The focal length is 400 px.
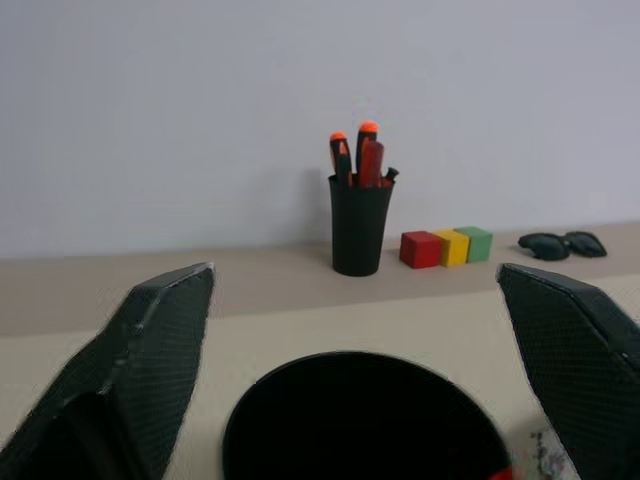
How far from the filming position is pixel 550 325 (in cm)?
7.9

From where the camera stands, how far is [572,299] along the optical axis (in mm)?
72

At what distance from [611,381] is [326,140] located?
0.531 m

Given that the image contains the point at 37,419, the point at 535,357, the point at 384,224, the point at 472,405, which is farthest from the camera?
the point at 384,224

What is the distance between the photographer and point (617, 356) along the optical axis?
62mm

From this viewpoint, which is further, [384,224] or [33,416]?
[384,224]

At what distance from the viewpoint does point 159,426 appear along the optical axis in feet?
0.225

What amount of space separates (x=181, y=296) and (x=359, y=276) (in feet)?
1.430

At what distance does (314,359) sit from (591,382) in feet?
0.361

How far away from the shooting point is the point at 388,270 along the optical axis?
53.0 cm

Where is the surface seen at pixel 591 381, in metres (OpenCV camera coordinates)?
(0.047, 0.024, 0.067)

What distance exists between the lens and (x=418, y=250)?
53.2 centimetres

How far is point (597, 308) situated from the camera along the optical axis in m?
0.069

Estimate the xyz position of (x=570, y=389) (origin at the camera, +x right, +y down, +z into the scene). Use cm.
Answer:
(4.7, 2.7, 7.3)

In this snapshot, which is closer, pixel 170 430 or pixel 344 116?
pixel 170 430

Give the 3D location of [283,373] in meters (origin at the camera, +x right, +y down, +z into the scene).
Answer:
(-0.014, 0.051, 0.155)

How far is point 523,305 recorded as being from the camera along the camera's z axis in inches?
3.53

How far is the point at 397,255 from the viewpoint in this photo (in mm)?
583

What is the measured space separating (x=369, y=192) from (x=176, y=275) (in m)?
0.402

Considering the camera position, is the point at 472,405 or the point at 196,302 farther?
the point at 472,405

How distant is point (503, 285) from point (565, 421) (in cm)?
3.4

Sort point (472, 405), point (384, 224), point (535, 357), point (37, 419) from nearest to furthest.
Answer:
1. point (37, 419)
2. point (535, 357)
3. point (472, 405)
4. point (384, 224)
